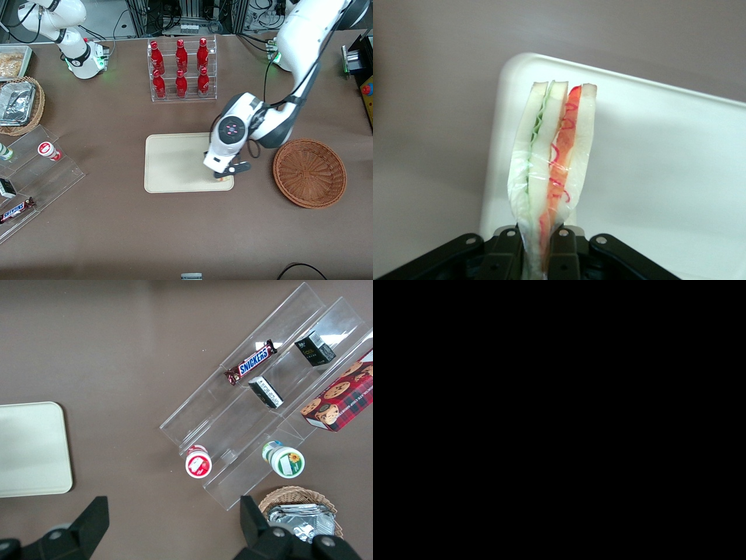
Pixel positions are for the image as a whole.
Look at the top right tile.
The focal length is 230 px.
<question>Tell me the distance between the camera and the tray located at (x=676, y=174). Measure in centimetres. Round it.</question>
<answer>28 centimetres.</answer>
<question>What is the distance between the camera and the sandwich located at (x=554, y=169) (centimetres)? Round it.</question>
<answer>13 centimetres.</answer>
<question>Give me the range from the camera to the point at (x=456, y=51). Measure in centimetres. Round it.</question>
<answer>25 centimetres.</answer>
<question>what's the real distance the tray located at (x=676, y=174) to the point at (x=440, y=252)
Measure in centimetres. Round it.</question>
<answer>27 centimetres.</answer>
<question>Find the distance between the point at (x=497, y=74) and the camera. Measure in centimetres. Round it.</question>
<answer>26 centimetres.</answer>
